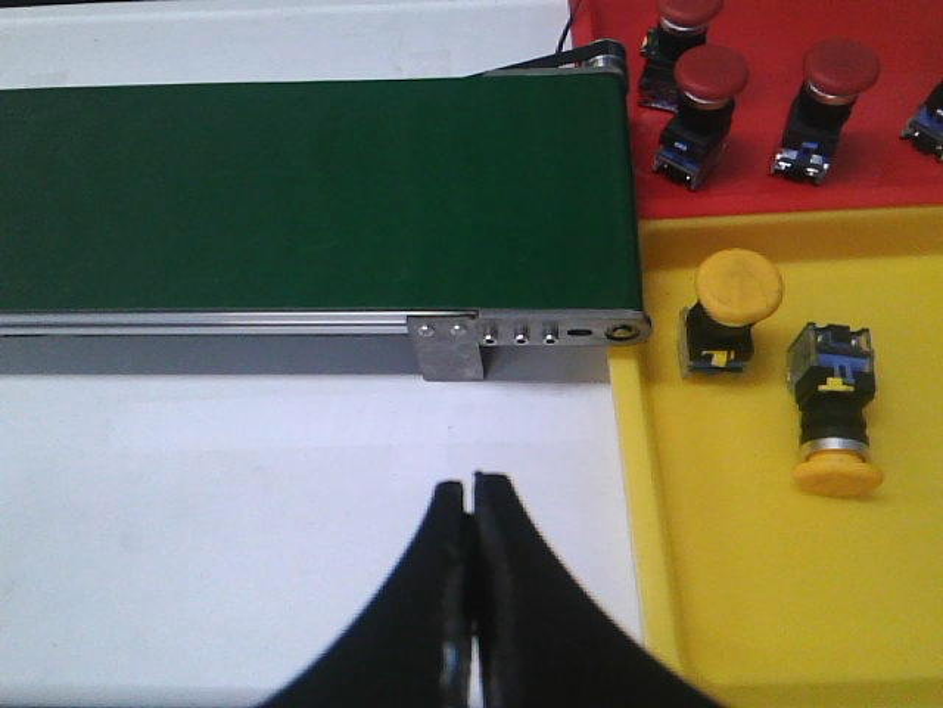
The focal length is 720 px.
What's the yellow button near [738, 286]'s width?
1.4 inches
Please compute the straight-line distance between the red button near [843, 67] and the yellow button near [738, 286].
5.8 inches
